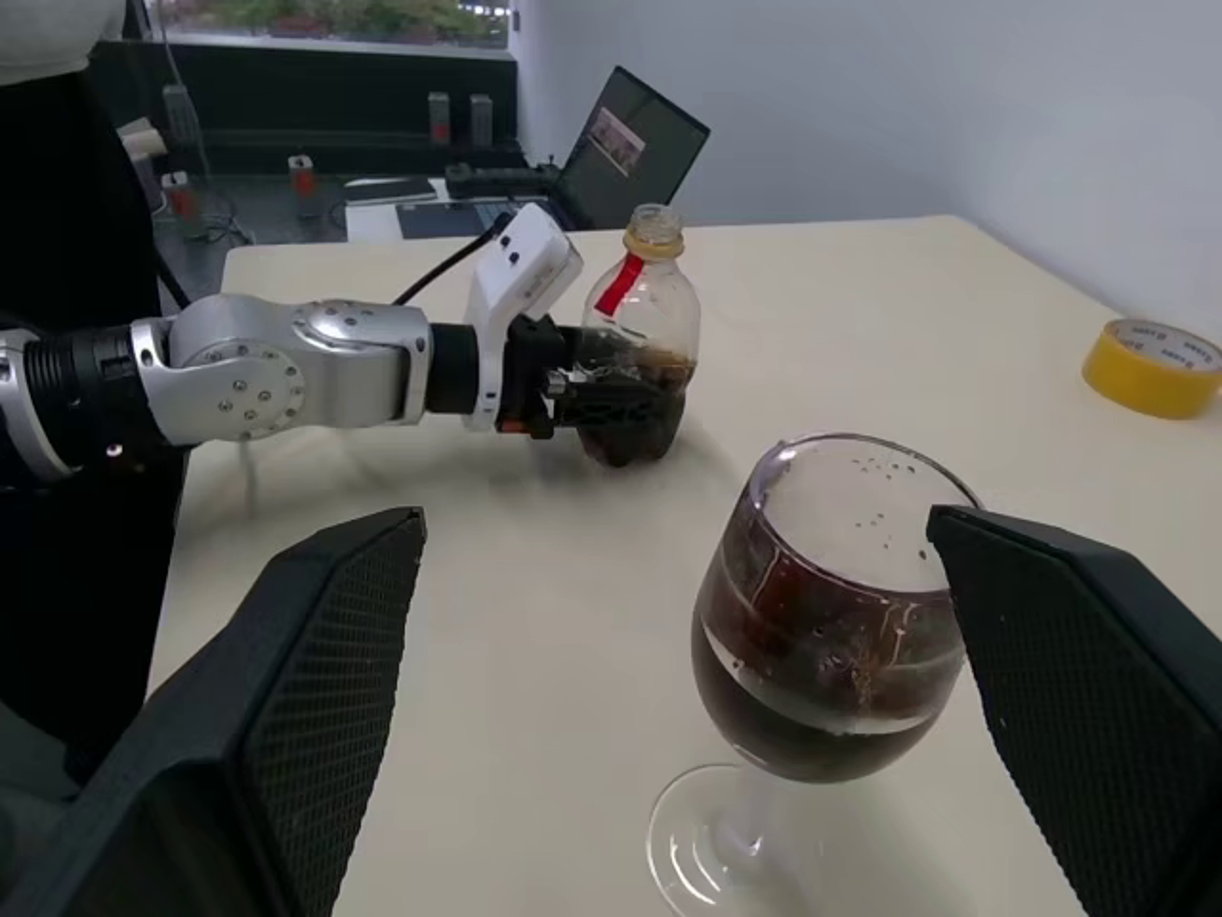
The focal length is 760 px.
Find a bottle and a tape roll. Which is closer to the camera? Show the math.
Bottle: pixel (642, 310), depth ~ 39.4 cm
Tape roll: pixel (1159, 371), depth ~ 57.1 cm
Comparison: 39.4 < 57.1
Closer: bottle
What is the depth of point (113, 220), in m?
0.67
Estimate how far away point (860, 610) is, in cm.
16.6
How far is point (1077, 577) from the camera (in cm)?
7.3
